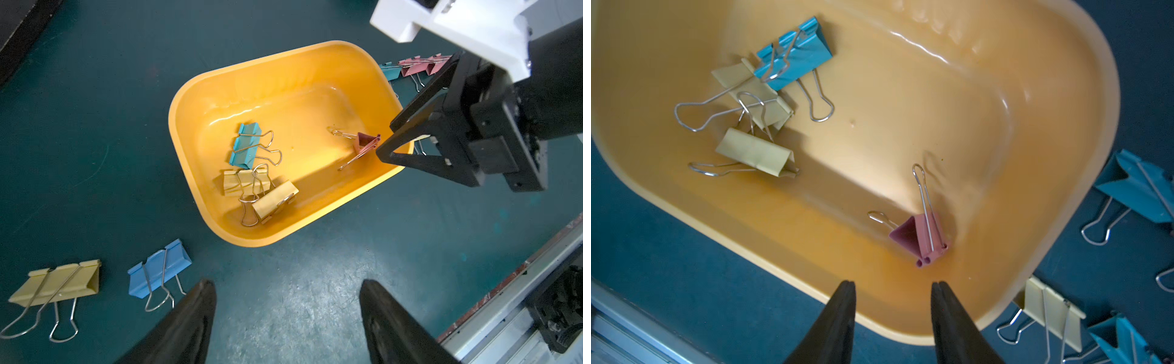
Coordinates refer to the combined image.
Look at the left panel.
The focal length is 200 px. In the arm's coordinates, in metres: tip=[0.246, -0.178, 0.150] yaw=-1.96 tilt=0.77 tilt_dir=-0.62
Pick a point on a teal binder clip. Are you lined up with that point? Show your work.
Teal binder clip: pixel (245, 145)
Going straight down, the gripper lands at: (260, 260)
Error right in the image ≈ -0.023 m
Error up in the image ≈ 0.124 m
Image right, in the arm's axes = (cos(yaw), sin(yaw)) = (cos(-1.96), sin(-1.96)) = (-0.379, -0.925)
Image up, in the arm's axes = (-sin(yaw), cos(yaw)) = (0.925, -0.379)
Move = error right × image right + error up × image up = -0.023 × (-0.379, -0.925) + 0.124 × (0.925, -0.379) = (0.123, -0.026) m
New position = tip + move = (0.246, -0.178) + (0.123, -0.026) = (0.369, -0.204) m
Distance to move = √(0.123² + (-0.026)²) = 0.126 m
Lined up (within 0.02 m)? 0.126 ≥ 0.02, so no
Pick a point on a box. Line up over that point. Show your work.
Box: pixel (316, 104)
Going straight down, the gripper lands at: (260, 260)
Error right in the image ≈ 0.070 m
Error up in the image ≈ 0.194 m
Image right, in the arm's axes = (cos(yaw), sin(yaw)) = (cos(-1.96), sin(-1.96)) = (-0.379, -0.925)
Image up, in the arm's axes = (-sin(yaw), cos(yaw)) = (0.925, -0.379)
Move = error right × image right + error up × image up = 0.070 × (-0.379, -0.925) + 0.194 × (0.925, -0.379) = (0.153, -0.138) m
New position = tip + move = (0.246, -0.178) + (0.153, -0.138) = (0.399, -0.316) m
Distance to move = √(0.153² + (-0.138)²) = 0.206 m
Lined up to begin with (within 0.02 m)? 0.206 ≥ 0.02, so no
